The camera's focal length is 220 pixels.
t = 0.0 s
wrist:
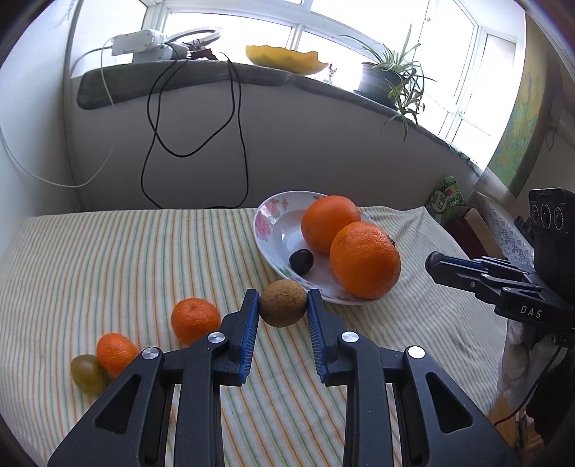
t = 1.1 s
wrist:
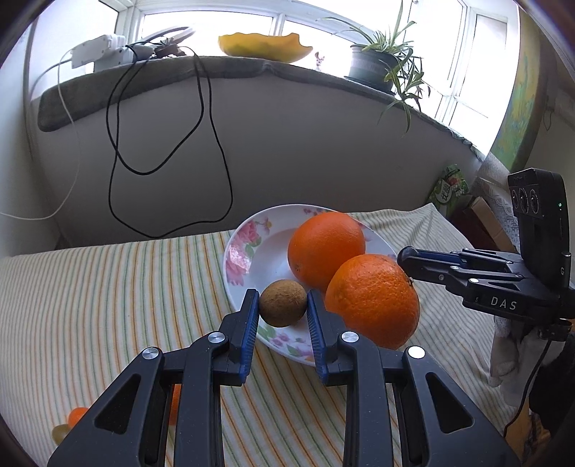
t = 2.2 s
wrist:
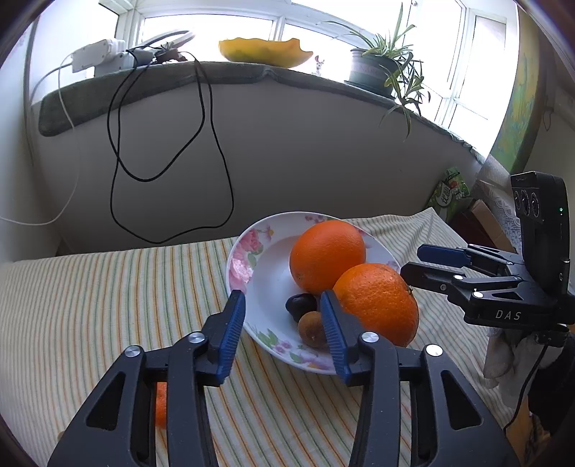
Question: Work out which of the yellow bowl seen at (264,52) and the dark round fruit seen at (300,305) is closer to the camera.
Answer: The dark round fruit.

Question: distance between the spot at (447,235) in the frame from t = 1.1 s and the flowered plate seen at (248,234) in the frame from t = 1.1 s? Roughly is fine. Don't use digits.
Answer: Thirty-six centimetres.

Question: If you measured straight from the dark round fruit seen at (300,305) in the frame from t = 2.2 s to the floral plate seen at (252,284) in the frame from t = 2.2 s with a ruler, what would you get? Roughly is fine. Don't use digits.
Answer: Five centimetres.

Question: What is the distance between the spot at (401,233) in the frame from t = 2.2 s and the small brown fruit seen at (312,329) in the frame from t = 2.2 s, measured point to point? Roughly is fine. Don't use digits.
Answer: Twenty-five centimetres.

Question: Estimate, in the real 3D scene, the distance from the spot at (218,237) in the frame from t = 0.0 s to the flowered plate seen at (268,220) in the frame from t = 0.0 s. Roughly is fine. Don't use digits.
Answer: Six centimetres.

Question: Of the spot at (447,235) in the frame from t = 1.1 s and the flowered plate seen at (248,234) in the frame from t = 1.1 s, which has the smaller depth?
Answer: The flowered plate seen at (248,234) in the frame from t = 1.1 s.

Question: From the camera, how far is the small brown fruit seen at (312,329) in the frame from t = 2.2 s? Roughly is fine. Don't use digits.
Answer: Fifteen centimetres.

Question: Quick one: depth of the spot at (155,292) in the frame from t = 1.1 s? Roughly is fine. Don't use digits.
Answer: Seventeen centimetres.

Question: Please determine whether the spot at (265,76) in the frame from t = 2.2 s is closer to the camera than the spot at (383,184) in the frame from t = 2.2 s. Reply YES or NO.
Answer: YES.

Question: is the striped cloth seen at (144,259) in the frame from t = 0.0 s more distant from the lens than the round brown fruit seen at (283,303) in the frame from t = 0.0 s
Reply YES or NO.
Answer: YES.

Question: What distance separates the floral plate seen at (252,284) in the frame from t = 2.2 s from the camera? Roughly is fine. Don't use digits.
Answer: Nineteen centimetres.

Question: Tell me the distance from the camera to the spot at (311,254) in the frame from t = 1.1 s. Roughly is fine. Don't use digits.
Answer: Seventeen centimetres.

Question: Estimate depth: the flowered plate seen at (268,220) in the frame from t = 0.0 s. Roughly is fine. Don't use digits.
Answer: Twenty-five centimetres.

